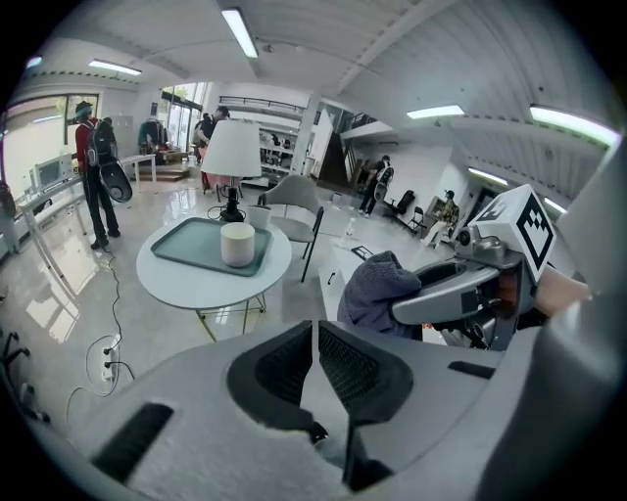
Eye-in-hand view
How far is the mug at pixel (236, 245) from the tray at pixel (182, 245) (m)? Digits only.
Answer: 0.218
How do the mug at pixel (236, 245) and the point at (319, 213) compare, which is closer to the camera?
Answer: mug at pixel (236, 245)
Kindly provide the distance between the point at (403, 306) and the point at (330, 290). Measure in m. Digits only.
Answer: 0.978
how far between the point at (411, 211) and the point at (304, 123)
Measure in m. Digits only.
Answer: 3.904
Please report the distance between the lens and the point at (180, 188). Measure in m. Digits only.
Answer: 2.304
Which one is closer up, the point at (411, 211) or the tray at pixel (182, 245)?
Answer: tray at pixel (182, 245)
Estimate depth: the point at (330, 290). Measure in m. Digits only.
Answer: 1.057
